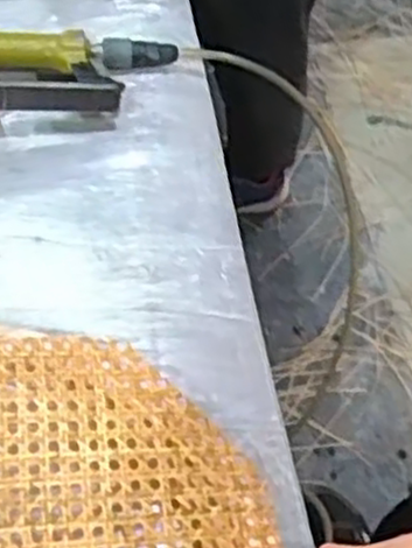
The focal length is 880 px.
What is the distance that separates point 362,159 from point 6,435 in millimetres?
1310

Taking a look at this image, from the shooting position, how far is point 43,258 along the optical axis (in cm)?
73.3

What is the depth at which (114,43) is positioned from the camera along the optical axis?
0.827 metres

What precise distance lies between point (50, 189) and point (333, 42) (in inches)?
50.87

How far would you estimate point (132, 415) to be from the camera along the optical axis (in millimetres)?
600

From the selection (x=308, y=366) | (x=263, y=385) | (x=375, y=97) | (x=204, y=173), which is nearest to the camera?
(x=263, y=385)

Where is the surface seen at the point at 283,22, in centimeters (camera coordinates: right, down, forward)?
(9.9, -32.6, 114.8)

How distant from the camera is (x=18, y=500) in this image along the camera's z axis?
558mm

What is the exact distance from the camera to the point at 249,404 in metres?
0.700

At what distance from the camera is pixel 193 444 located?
0.608 m

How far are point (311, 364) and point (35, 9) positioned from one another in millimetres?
866

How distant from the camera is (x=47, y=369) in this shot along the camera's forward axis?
59.4 centimetres

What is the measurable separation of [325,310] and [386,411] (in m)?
0.208

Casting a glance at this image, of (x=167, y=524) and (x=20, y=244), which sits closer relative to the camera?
(x=167, y=524)

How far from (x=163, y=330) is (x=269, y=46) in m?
0.588

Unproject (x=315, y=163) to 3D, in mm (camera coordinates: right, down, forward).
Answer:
(216, -219, 1759)

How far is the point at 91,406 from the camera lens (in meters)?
0.594

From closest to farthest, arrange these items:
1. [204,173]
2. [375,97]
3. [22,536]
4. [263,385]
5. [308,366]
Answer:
[22,536] → [263,385] → [204,173] → [308,366] → [375,97]

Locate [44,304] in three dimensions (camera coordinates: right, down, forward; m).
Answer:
(-0.131, 0.025, 0.710)

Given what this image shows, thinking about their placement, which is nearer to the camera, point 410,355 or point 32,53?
point 32,53

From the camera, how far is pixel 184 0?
2.901 feet

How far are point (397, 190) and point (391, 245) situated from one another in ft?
0.414

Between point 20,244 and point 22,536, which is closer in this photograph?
point 22,536
